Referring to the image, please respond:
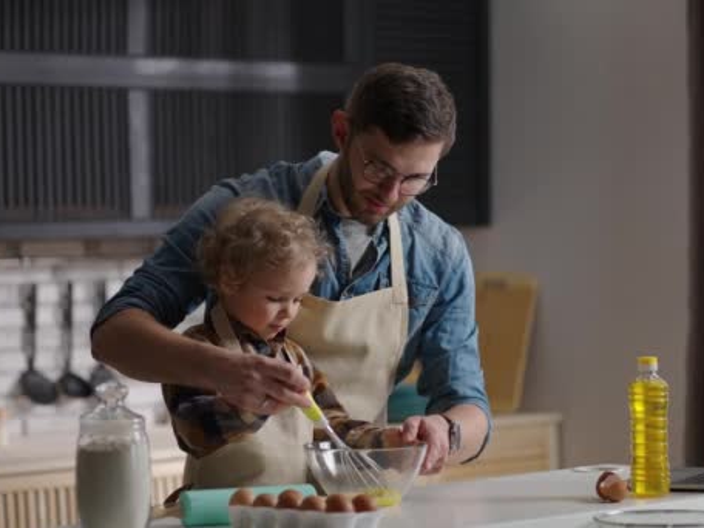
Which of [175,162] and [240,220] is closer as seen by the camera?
[240,220]

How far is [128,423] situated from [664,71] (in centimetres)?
277

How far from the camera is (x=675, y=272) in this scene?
441 cm

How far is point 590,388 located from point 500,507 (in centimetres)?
234

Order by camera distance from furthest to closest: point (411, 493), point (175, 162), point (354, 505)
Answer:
point (175, 162) → point (411, 493) → point (354, 505)

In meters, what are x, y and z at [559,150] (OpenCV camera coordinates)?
(0.67, -0.37, 4.88)

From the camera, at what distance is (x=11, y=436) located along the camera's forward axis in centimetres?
449

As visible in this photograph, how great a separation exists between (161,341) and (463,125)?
278 cm

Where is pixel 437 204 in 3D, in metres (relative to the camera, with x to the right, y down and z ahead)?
(0.29, -0.20, 5.01)

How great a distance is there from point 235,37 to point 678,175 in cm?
139

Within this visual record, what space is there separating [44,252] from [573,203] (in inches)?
65.9

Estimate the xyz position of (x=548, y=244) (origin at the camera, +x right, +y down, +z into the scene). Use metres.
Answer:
(0.64, -0.06, 4.91)

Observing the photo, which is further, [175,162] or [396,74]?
[175,162]

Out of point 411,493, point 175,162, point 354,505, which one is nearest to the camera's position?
point 354,505

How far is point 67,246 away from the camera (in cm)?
462

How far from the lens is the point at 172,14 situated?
4.48m

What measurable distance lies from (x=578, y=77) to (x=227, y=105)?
3.71ft

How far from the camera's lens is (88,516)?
6.85 feet

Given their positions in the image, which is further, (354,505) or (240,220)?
(240,220)

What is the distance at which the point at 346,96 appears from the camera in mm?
4770

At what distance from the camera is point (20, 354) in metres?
4.55

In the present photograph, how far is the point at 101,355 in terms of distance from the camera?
265 centimetres

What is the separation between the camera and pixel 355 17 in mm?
4759
